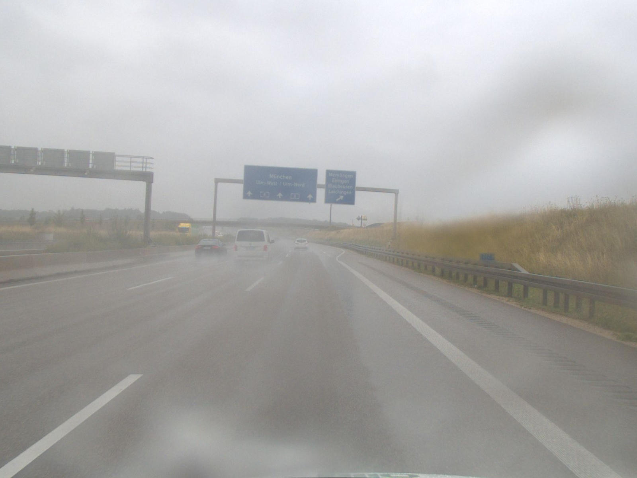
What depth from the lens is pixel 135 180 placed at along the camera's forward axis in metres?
44.8

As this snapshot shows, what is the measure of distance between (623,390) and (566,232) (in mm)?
21994

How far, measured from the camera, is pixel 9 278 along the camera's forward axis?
21770 millimetres

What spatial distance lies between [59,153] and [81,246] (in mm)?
16461

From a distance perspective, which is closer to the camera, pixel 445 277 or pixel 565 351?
pixel 565 351

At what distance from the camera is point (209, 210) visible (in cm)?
7920

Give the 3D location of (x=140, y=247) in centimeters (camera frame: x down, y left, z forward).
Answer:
(48, 1122, 4081)

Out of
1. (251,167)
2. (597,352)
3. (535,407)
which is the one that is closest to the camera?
(535,407)

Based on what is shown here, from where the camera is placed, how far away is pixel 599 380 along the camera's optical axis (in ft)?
23.1

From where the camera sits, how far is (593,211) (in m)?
28.4

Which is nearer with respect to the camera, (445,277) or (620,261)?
(620,261)

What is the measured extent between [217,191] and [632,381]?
74.4 m

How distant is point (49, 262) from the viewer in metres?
25.2

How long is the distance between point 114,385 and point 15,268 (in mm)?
17730

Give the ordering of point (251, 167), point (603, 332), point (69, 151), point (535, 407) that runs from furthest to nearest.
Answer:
point (251, 167)
point (69, 151)
point (603, 332)
point (535, 407)

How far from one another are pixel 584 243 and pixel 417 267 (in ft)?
44.7

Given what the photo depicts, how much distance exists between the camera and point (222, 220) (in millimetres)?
79469

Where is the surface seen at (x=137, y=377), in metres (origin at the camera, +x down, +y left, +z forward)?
(1.44, 1.97, 7.04)

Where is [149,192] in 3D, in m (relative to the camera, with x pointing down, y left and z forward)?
(-3.07, 11.66, 44.72)

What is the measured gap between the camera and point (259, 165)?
79651 mm

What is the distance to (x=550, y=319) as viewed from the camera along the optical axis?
12489 mm

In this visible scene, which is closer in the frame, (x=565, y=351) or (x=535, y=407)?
(x=535, y=407)

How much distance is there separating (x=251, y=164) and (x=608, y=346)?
72.1 metres
